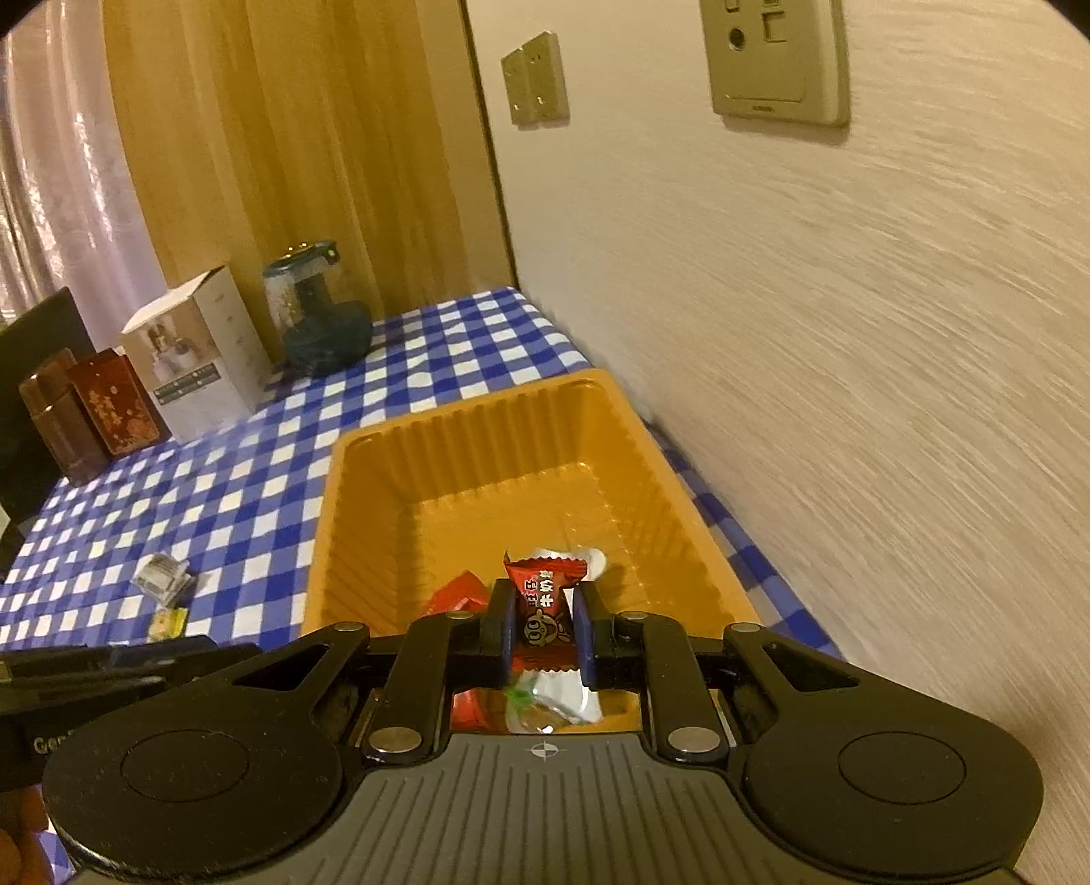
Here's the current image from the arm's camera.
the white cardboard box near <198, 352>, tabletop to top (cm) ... 18.2
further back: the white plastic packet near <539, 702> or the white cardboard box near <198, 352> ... white cardboard box
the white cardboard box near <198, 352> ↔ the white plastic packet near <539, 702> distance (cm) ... 57.7
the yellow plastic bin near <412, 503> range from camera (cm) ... 40.0
